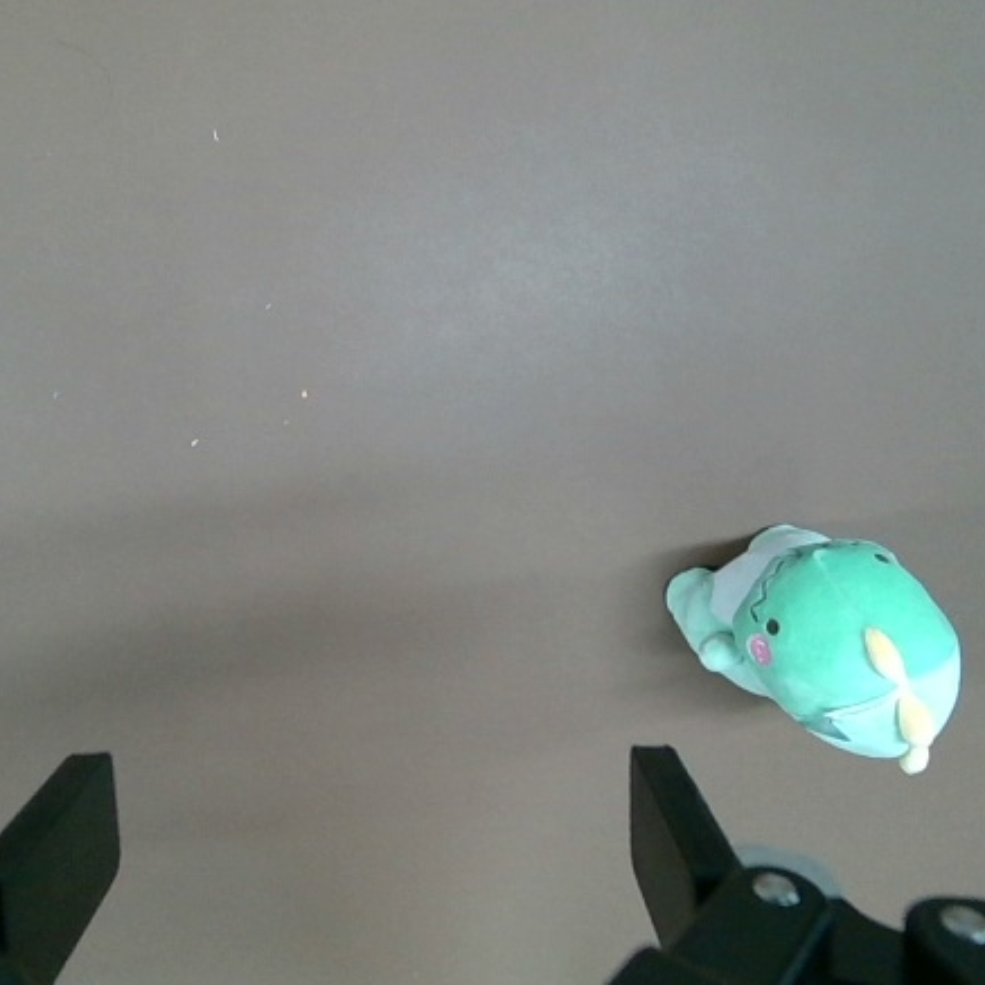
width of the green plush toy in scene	9.5 centimeters
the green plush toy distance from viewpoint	43.0 centimeters
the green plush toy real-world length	15.2 centimeters
